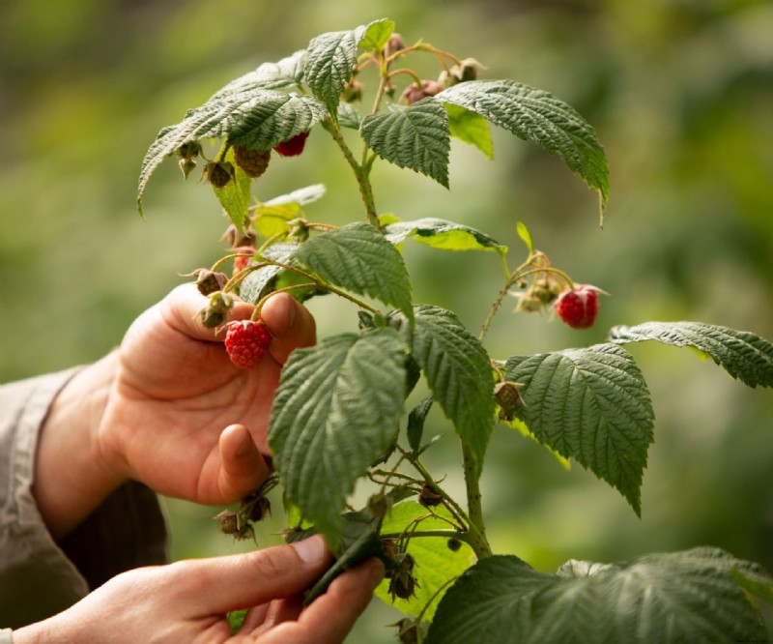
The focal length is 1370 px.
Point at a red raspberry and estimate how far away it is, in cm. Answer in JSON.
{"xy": [246, 342], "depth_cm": 55.6}
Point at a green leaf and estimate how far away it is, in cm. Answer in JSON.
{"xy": [336, 419], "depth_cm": 50.4}
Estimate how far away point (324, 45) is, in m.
0.563
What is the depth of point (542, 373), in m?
0.568
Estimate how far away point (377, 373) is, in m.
0.507
